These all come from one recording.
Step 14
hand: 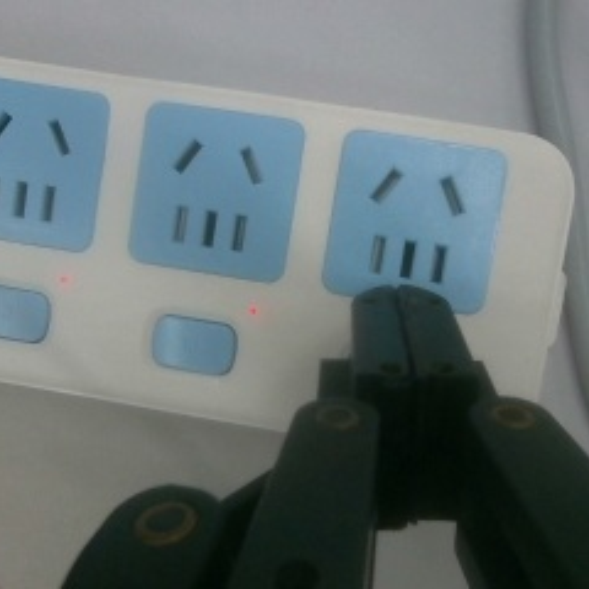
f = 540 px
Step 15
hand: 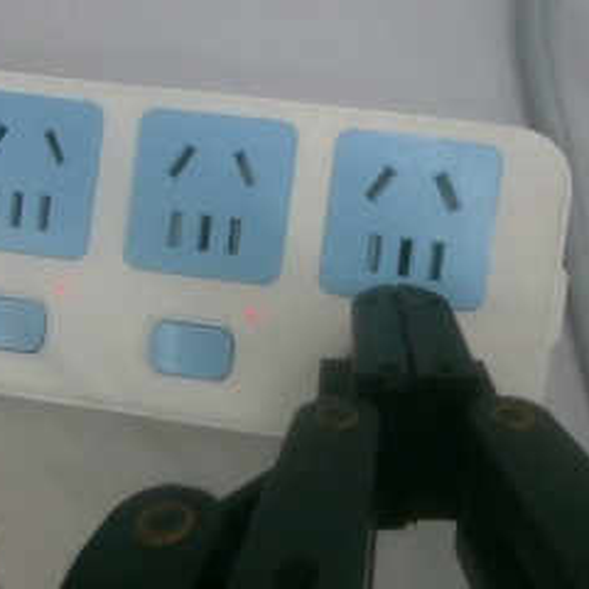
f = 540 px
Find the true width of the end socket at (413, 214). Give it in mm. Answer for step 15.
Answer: 35
